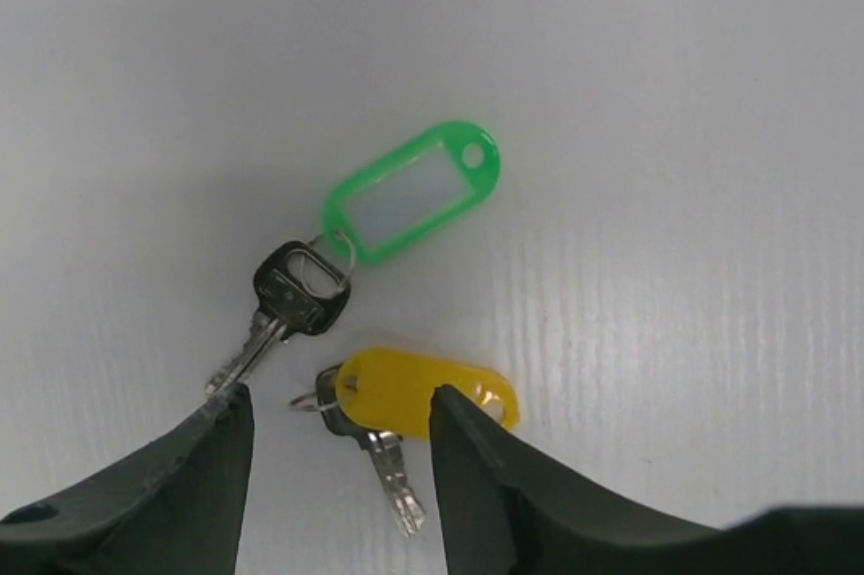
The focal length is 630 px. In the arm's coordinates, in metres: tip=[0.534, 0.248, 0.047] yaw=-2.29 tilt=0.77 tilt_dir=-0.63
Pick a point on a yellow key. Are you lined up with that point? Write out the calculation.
Yellow key: pixel (386, 386)
Spot straight below the gripper: (349, 382)
Gap right in the picture: about 0.011 m
Gap up in the picture: about -0.001 m
Picture right, in the arm's axes = (cos(yaw), sin(yaw)) = (cos(-2.29), sin(-2.29)) = (-0.659, -0.752)
Picture up, in the arm's axes = (-sin(yaw), cos(yaw)) = (0.752, -0.659)
Move = gap right * picture right + gap up * picture up = 0.011 * (-0.659, -0.752) + (-0.001) * (0.752, -0.659) = (-0.008, -0.008) m
Goal = tip + move = (0.534, 0.248) + (-0.008, -0.008) = (0.526, 0.240) m
Length of the move = sqrt((-0.008)^2 + (-0.008)^2) = 0.011 m
Lined up (within 0.02 m)? 0.011 < 0.02, so yes
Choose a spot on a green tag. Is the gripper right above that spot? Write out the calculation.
Green tag: pixel (436, 175)
Spot straight below the gripper: (349, 382)
Gap right in the picture: about 0.022 m
Gap up in the picture: about 0.054 m
Picture right, in the arm's axes = (cos(yaw), sin(yaw)) = (cos(-2.29), sin(-2.29)) = (-0.659, -0.752)
Picture up, in the arm's axes = (-sin(yaw), cos(yaw)) = (0.752, -0.659)
Move = gap right * picture right + gap up * picture up = 0.022 * (-0.659, -0.752) + 0.054 * (0.752, -0.659) = (0.026, -0.052) m
Goal = tip + move = (0.534, 0.248) + (0.026, -0.052) = (0.560, 0.196) m
Length of the move = sqrt(0.026^2 + (-0.052)^2) = 0.058 m
Lined up (within 0.02 m)? 0.058 >= 0.02, so no
